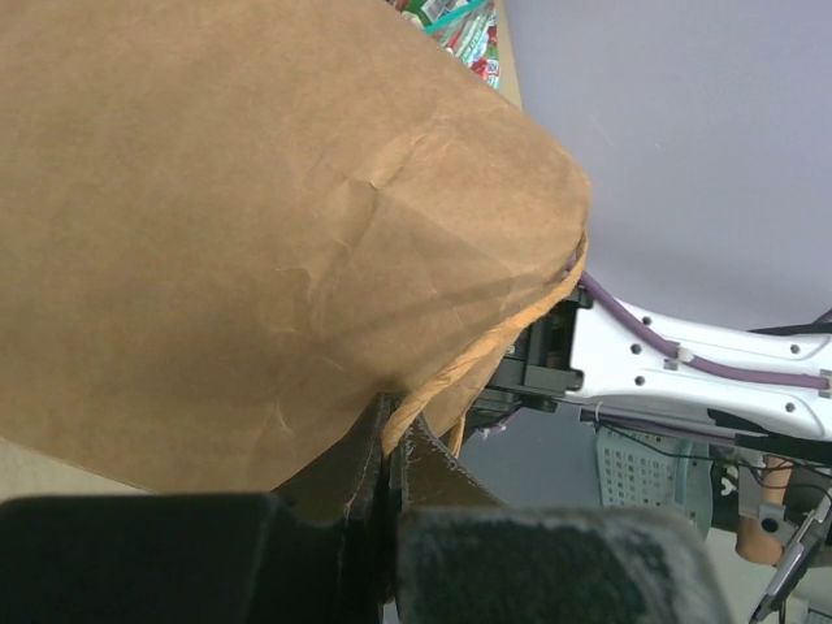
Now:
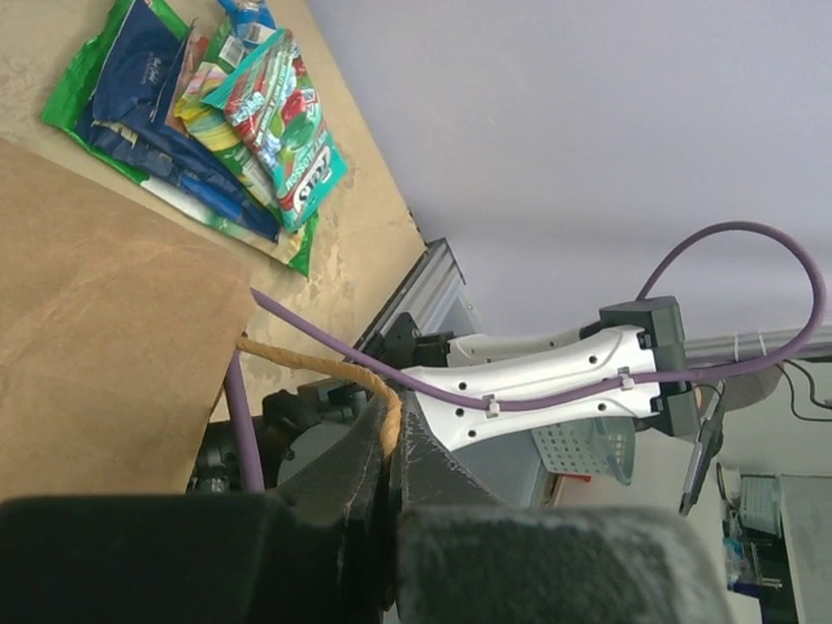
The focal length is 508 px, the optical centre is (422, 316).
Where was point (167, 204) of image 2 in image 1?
hidden
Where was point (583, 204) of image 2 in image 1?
[732, 252]
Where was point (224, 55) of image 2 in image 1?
[425, 8]
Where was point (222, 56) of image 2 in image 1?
[424, 9]
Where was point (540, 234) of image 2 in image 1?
[673, 273]
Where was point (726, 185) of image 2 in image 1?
out of view
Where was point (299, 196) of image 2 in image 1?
hidden
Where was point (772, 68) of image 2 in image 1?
out of view
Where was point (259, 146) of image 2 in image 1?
hidden
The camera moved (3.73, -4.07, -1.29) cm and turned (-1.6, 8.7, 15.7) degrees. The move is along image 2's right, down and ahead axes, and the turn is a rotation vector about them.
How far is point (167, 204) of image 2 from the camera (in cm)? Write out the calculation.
Match in image 1: hidden, so can't triangulate
Depth by eye ≈ 48.4 cm
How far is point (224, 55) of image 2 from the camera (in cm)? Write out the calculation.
Match in image 1: (425, 8)
Lens distortion: small
With the camera's turn undone = (425, 8) rotated by (1.6, -8.7, -15.7) degrees = (258, 3)
Shift in y = 3 − 55 = -52 px
Pixels from centre = 3 − 316 = -313 px
Depth = (focal length × move down − pixels from centre × move ahead) ÷ shift = (508 × (-4.07) − (-313) × (-1.29)) ÷ (-52) = (-2067.56 − 403.77) ÷ (-52) = -2471.33 ÷ (-52) = 47.5 cm
